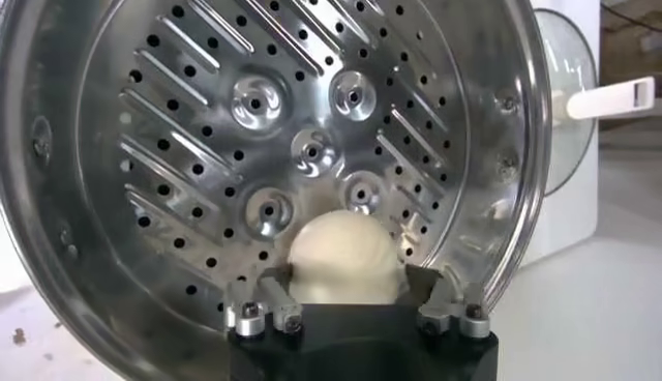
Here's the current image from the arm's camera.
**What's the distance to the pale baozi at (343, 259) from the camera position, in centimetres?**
23.4

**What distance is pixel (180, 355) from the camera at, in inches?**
7.1

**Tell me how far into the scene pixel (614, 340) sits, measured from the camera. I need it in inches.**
15.3

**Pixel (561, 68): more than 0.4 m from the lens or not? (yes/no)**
Yes

